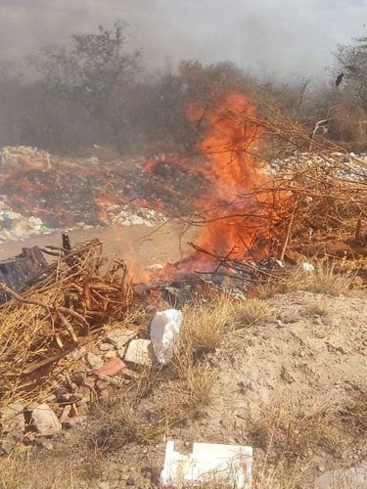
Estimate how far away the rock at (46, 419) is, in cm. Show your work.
Endpoints: (45, 403), (45, 435)
Real size ≈ 18.4 cm
Size in pixels = 435 - 403 = 32 px
Focal length ≈ 520 px
Distance from the camera = focal length · real size / size in pixels = 520 · 18.4 / 32 = 299.0 cm
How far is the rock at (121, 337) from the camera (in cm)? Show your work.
Endpoints: (106, 336), (135, 336)
Real size ≈ 21.2 cm
Size in pixels = 135 - 106 = 29 px
Distance from the camera = focal length · real size / size in pixels = 520 · 21.2 / 29 = 380.1 cm
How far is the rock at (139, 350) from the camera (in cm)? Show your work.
Endpoints: (122, 357), (152, 357)
Real size ≈ 19.4 cm
Size in pixels = 152 - 122 = 30 px
Distance from the camera = focal length · real size / size in pixels = 520 · 19.4 / 30 = 336.3 cm
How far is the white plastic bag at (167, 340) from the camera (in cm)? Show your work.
Endpoints: (172, 308), (158, 365)
Real size ≈ 40.2 cm
Size in pixels = √((172 - 158)² + (365 - 308)²) = 59 px
Distance from the camera = focal length · real size / size in pixels = 520 · 40.2 / 59 = 354.3 cm
